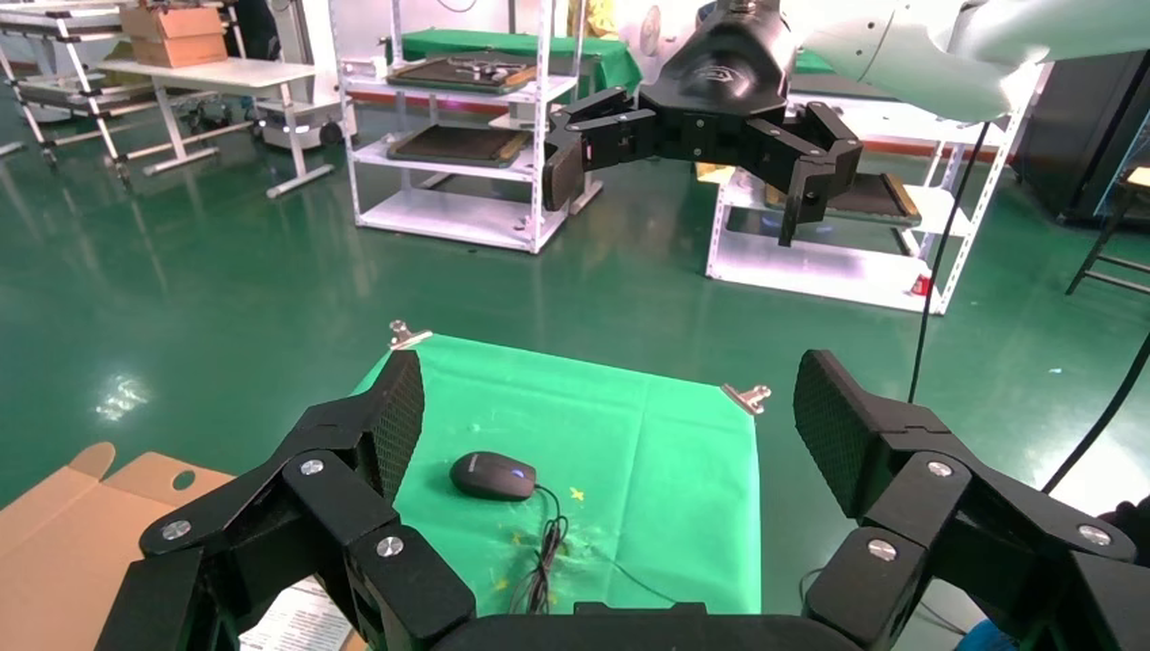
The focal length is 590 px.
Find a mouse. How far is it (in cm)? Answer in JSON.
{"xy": [488, 475], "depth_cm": 66.9}
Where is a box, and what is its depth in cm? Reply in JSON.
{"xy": [73, 522], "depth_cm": 63.5}
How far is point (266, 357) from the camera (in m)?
2.028
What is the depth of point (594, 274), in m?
2.620
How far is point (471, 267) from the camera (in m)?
2.635
